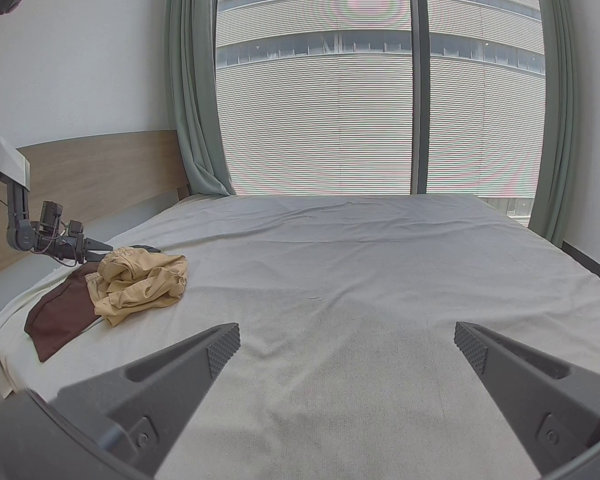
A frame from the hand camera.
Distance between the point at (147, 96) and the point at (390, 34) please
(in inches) 63.8 inches
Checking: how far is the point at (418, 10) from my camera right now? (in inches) 33.0 inches
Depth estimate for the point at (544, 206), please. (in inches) 39.1 inches
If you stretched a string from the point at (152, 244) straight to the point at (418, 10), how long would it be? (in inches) 73.2 inches
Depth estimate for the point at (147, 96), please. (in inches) 48.3 inches
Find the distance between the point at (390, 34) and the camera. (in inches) 41.0 inches
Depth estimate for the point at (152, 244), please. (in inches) 35.3 inches
